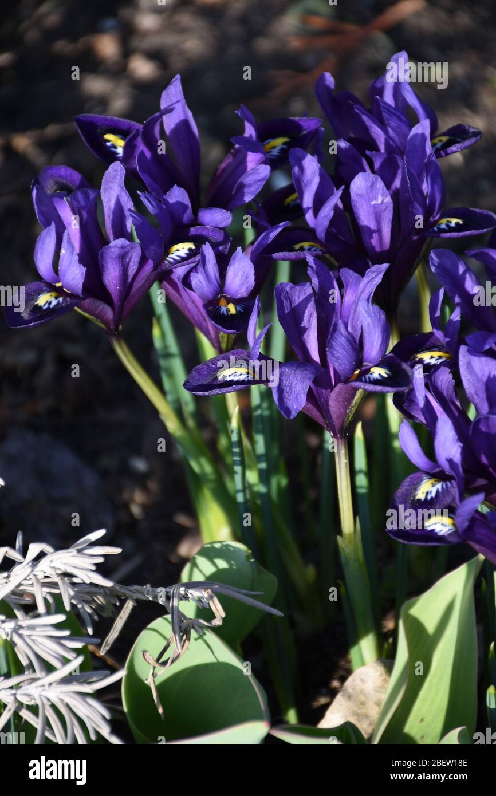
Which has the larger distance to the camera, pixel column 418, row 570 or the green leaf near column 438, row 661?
pixel column 418, row 570

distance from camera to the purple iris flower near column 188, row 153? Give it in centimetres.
37.4 centimetres

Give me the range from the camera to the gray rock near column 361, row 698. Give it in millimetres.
365 millimetres

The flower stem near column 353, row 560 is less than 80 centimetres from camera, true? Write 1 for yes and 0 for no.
1

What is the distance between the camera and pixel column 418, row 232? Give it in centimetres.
35.8 centimetres

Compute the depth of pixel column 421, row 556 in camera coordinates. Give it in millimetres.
430 millimetres

